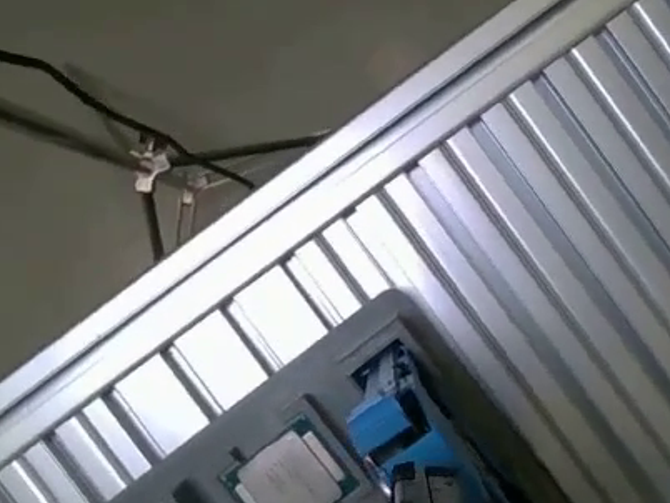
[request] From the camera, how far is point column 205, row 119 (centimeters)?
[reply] 115.9cm
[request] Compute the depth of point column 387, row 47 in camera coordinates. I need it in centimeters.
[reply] 114.3cm
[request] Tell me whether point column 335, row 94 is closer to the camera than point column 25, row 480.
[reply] No
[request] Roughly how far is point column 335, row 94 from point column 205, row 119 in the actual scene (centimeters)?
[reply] 22.9cm
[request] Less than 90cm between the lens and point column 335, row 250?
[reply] Yes
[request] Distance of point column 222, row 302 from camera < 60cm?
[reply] Yes
